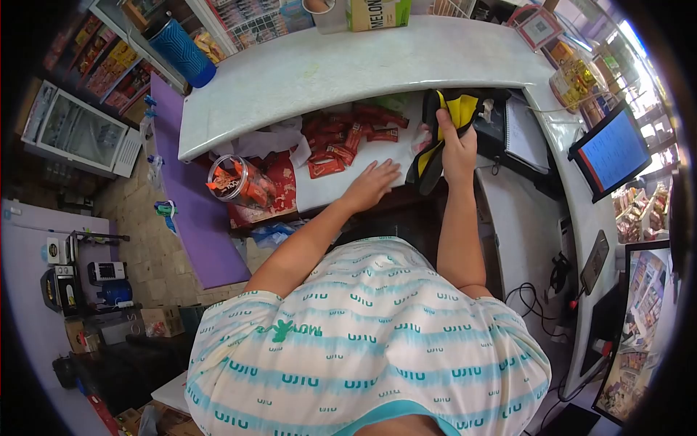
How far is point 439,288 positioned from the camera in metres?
0.25

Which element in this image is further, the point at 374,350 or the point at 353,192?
the point at 353,192

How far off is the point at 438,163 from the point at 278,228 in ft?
1.53

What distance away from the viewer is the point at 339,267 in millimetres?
332

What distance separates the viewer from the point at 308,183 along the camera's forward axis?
0.56 metres

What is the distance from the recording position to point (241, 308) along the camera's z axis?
241 millimetres

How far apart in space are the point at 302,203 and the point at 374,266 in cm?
31.0

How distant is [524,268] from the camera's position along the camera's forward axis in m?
0.50

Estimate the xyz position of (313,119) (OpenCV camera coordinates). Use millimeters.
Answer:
(-90, -280, 556)

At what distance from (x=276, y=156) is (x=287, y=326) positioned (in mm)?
482

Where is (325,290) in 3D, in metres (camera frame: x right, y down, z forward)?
(-0.025, 0.078, 0.252)

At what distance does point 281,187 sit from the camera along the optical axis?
567 mm

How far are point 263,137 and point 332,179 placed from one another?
8.81 inches

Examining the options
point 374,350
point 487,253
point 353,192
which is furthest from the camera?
point 487,253

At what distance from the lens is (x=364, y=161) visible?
602 mm

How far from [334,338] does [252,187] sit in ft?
1.14

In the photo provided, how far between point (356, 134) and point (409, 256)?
0.32 metres

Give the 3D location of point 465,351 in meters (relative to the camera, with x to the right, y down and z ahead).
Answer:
(0.111, 0.120, 0.162)

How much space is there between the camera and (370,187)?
48.9 cm

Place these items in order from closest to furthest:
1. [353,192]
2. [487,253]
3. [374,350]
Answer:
[374,350]
[353,192]
[487,253]

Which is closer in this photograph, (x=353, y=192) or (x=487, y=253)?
(x=353, y=192)

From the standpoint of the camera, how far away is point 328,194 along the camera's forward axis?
1.821ft
